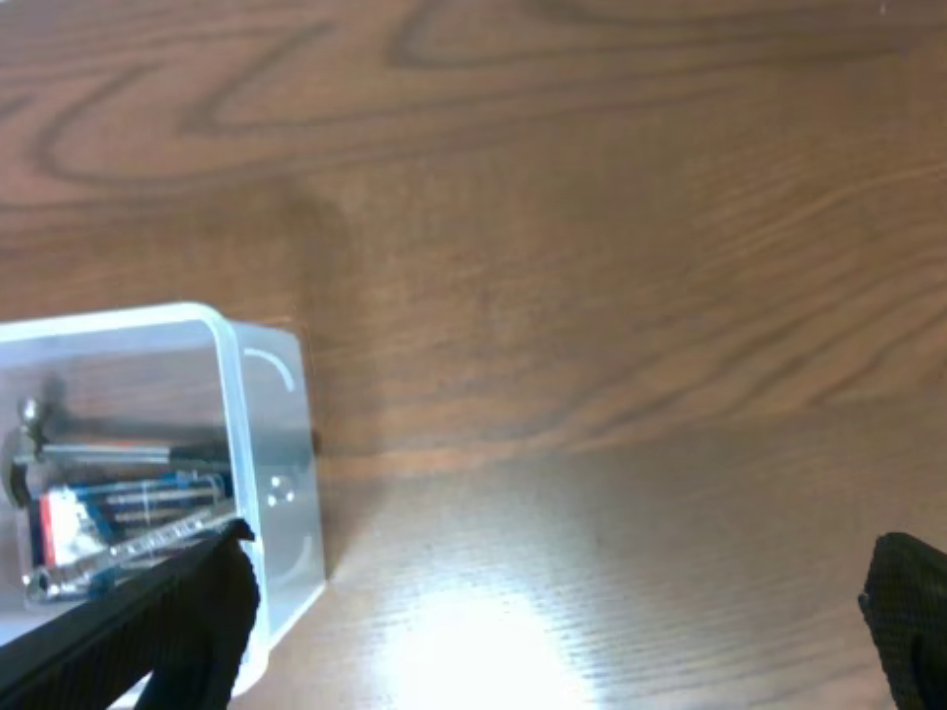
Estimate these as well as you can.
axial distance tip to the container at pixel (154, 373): 11 in
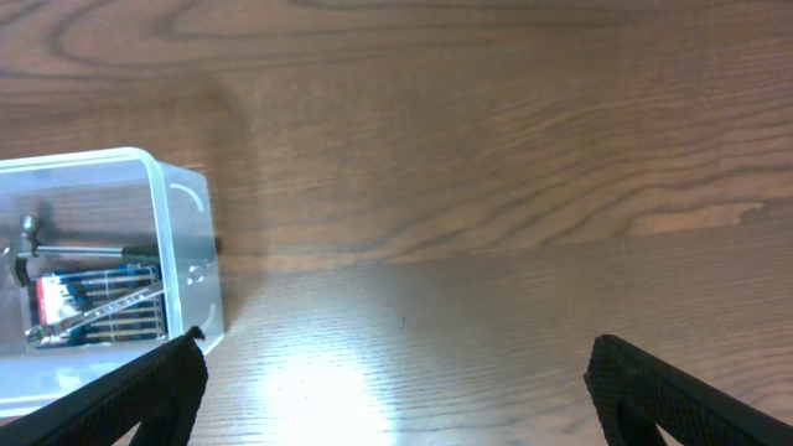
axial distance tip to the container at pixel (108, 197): 11 in
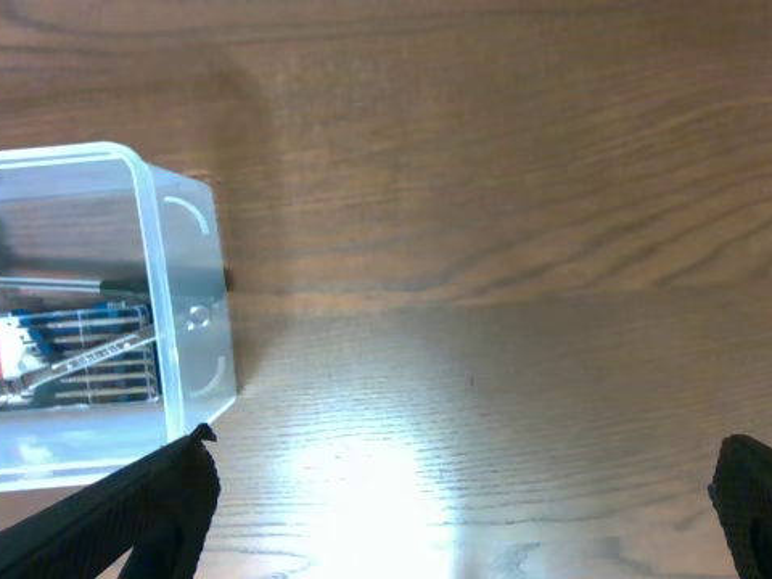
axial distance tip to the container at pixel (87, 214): 11 in
